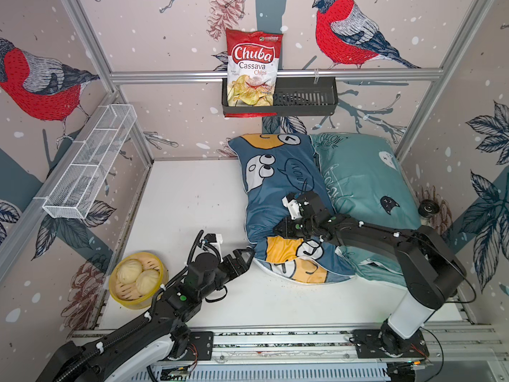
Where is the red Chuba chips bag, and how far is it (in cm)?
(254, 56), 84.4 cm
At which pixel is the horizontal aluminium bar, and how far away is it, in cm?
(113, 73), 94.3 cm
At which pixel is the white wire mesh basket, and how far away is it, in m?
(92, 156), 0.813 m
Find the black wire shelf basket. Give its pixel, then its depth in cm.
(294, 96), 108.4 cm
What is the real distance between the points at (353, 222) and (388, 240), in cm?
11.6
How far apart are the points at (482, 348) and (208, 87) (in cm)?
121.4
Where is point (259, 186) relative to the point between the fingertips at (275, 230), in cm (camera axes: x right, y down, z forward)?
-5.4, -15.1, 5.8
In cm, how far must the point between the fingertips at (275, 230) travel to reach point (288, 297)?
21.5
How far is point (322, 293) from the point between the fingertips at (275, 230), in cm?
25.0
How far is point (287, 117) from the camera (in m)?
1.13
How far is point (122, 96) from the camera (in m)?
1.01
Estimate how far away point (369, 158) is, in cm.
103.4
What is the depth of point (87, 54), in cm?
86.0
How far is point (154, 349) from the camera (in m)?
0.58
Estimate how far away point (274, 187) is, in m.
0.94
